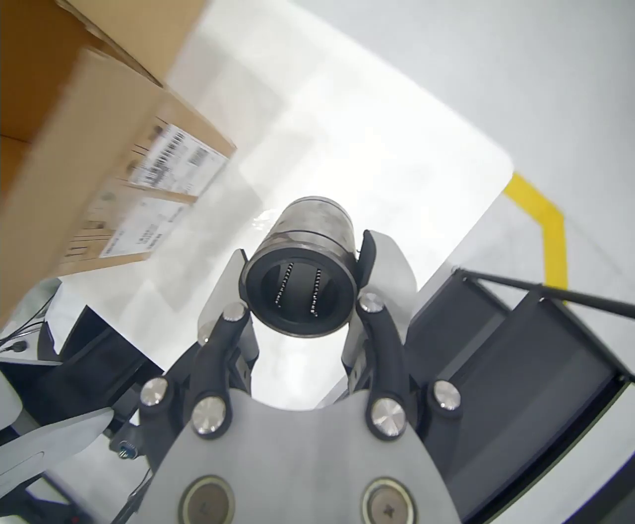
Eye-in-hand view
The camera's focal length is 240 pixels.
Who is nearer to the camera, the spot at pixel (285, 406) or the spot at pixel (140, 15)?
spot at pixel (140, 15)
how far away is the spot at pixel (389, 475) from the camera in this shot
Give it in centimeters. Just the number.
4.7
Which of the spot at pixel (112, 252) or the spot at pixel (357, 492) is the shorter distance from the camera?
spot at pixel (357, 492)
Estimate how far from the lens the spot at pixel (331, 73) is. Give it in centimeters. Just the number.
32.2
